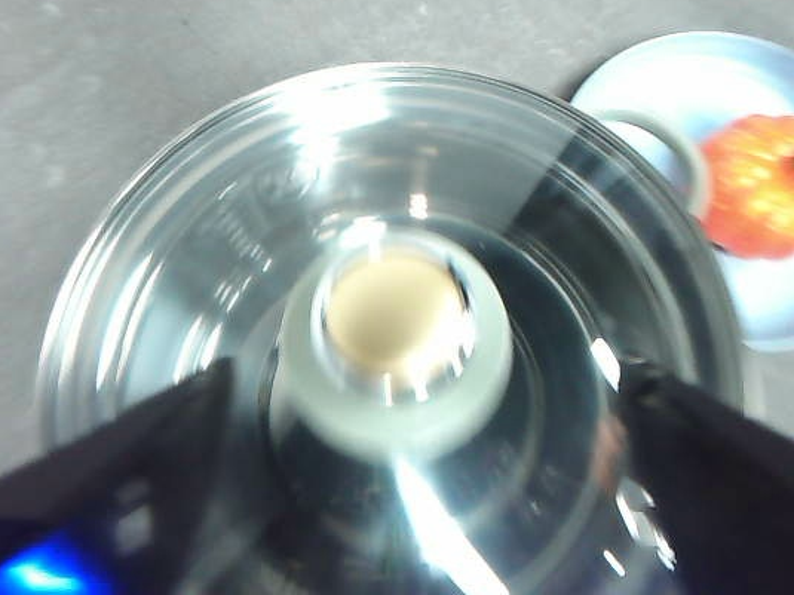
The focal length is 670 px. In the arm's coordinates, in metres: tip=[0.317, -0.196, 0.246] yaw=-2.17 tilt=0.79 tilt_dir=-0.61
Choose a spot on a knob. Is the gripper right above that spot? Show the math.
Knob: pixel (391, 347)
Spot straight below the gripper: (426, 428)
Gap right in the image ≈ -0.010 m
Gap up in the image ≈ 0.018 m
Image right, in the arm's axes = (cos(yaw), sin(yaw)) = (cos(-2.17), sin(-2.17)) = (-0.564, -0.826)
Image up, in the arm's axes = (-sin(yaw), cos(yaw)) = (0.826, -0.564)
Move = gap right × image right + gap up × image up = -0.010 × (-0.564, -0.826) + 0.018 × (0.826, -0.564) = (0.021, -0.002) m
Target = tip + move = (0.317, -0.196) + (0.021, -0.002) = (0.338, -0.198) m
Distance to move = √(0.021² + (-0.002)²) = 0.021 m
Lined up (within 0.02 m)? 0.021 ≥ 0.02, so no
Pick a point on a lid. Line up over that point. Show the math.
Lid: pixel (210, 269)
Spot straight below the gripper: (426, 428)
Gap right in the image ≈ -0.094 m
Gap up in the image ≈ 0.080 m
Image right, in the arm's axes = (cos(yaw), sin(yaw)) = (cos(-2.17), sin(-2.17)) = (-0.564, -0.826)
Image up, in the arm's axes = (-sin(yaw), cos(yaw)) = (0.826, -0.564)
Move = gap right × image right + gap up × image up = -0.094 × (-0.564, -0.826) + 0.080 × (0.826, -0.564) = (0.119, 0.033) m
Target = tip + move = (0.317, -0.196) + (0.119, 0.033) = (0.436, -0.163) m
Distance to move = √(0.119² + 0.033²) = 0.123 m
Lined up to begin with (within 0.02 m)? 0.123 ≥ 0.02, so no
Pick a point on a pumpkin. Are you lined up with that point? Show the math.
Pumpkin: pixel (776, 186)
Spot straight below the gripper: (426, 428)
Gap right in the image ≈ 0.181 m
Gap up in the image ≈ 0.138 m
Image right, in the arm's axes = (cos(yaw), sin(yaw)) = (cos(-2.17), sin(-2.17)) = (-0.564, -0.826)
Image up, in the arm's axes = (-sin(yaw), cos(yaw)) = (0.826, -0.564)
Move = gap right × image right + gap up × image up = 0.181 × (-0.564, -0.826) + 0.138 × (0.826, -0.564) = (0.012, -0.227) m
Target = tip + move = (0.317, -0.196) + (0.012, -0.227) = (0.329, -0.423) m
Distance to move = √(0.012² + (-0.227)²) = 0.227 m
Lined up (within 0.02 m)? 0.227 ≥ 0.02, so no
